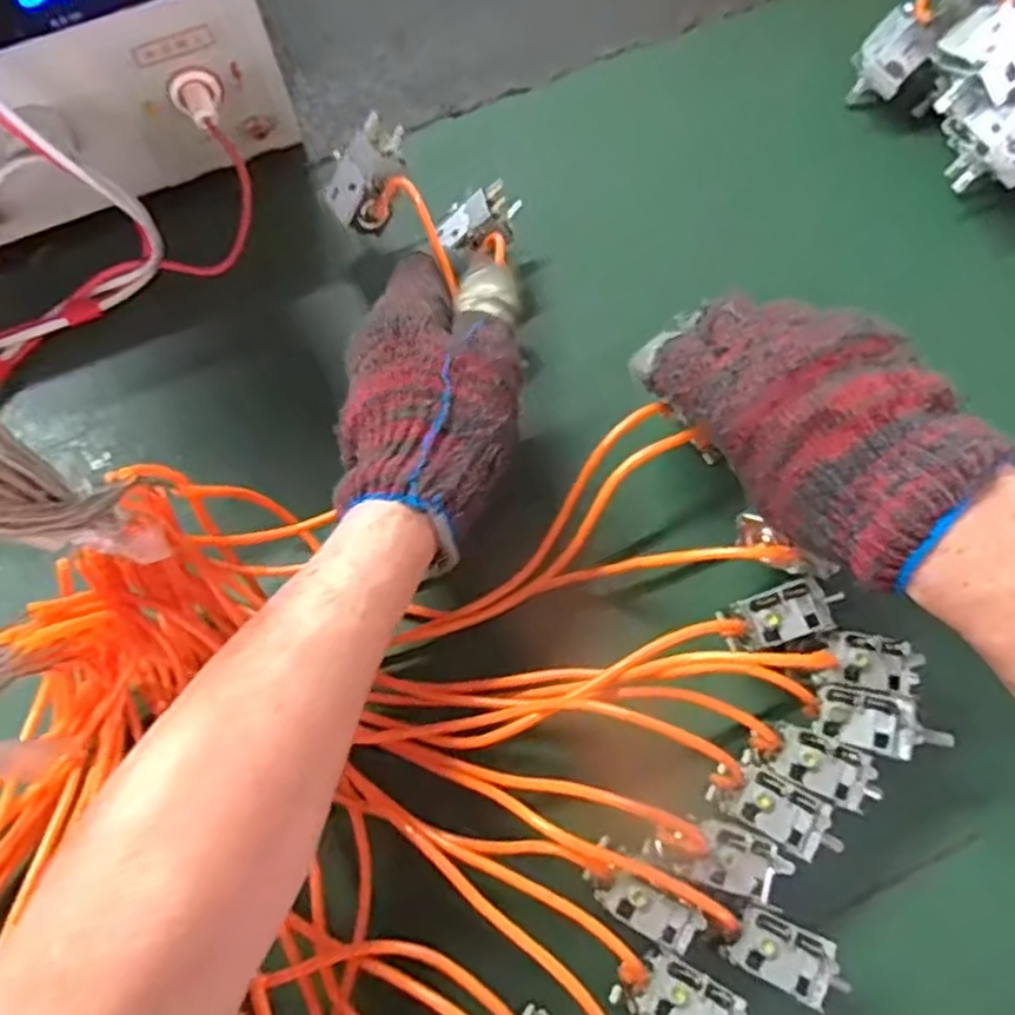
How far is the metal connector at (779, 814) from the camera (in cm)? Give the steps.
Edges: (740, 787), (842, 849)
True size ≈ 5.1 cm
Apparent size = √((842 - 740)² + (849 - 787)²) = 119 px
Focal length ≈ 780 px
Depth = focal length · true size / apparent size = 780 · 5.1 / 119 = 33.4 cm
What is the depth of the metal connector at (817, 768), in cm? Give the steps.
Edges: (778, 751), (882, 797)
True size ≈ 4.8 cm
Apparent size = √((882 - 778)² + (797 - 751)²) = 114 px
Depth = focal length · true size / apparent size = 780 · 4.8 / 114 = 32.8 cm
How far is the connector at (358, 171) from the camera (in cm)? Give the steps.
Edges: (379, 113), (341, 224)
True size ≈ 6.4 cm
Apparent size = √((379 - 341)² + (224 - 113)²) = 117 px
Depth = focal length · true size / apparent size = 780 · 6.4 / 117 = 42.7 cm
